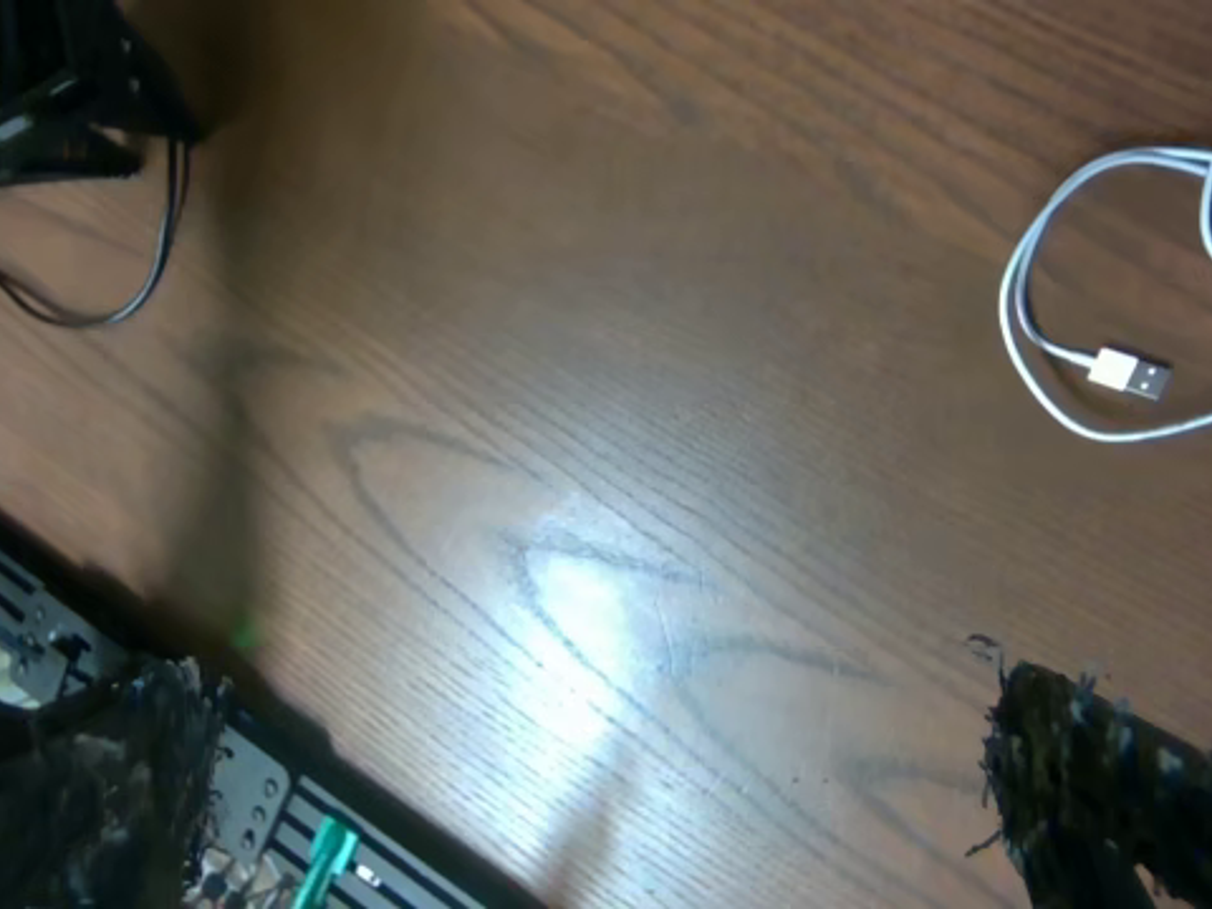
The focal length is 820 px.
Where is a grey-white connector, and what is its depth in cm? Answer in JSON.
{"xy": [1134, 377], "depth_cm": 31.9}
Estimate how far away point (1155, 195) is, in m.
0.313
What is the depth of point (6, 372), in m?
0.510
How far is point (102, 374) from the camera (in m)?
0.486
